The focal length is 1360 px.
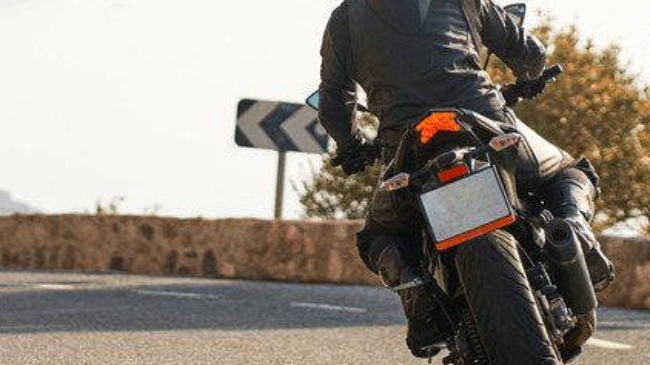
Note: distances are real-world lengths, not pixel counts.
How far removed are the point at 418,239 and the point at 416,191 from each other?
1.02 ft

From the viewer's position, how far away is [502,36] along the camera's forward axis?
5.11m

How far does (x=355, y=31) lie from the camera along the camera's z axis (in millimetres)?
4915

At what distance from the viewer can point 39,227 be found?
52.4 ft

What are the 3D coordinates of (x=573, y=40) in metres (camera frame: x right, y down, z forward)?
(7.47, -4.25, 40.45)

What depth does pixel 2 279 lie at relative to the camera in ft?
42.5

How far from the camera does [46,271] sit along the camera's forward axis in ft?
49.5

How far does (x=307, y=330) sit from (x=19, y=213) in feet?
27.5

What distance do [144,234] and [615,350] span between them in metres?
8.42

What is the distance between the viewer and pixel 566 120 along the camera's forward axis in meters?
38.3

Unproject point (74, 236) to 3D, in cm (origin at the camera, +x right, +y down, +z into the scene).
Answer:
(-284, 61, 1567)

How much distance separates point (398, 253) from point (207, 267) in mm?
9999

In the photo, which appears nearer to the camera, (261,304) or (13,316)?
(13,316)

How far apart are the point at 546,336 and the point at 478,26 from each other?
50.4 inches

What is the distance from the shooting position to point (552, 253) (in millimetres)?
4497

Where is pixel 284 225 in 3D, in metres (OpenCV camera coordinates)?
(-0.42, 0.44, 14.06)

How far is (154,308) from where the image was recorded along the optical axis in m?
9.74

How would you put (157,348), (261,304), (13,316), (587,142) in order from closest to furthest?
(157,348) < (13,316) < (261,304) < (587,142)

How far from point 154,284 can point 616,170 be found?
27881 mm

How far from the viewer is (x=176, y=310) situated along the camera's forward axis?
9639 mm

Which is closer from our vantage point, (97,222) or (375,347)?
(375,347)

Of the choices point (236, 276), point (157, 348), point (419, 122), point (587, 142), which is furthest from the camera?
point (587, 142)

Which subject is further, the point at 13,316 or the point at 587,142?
the point at 587,142
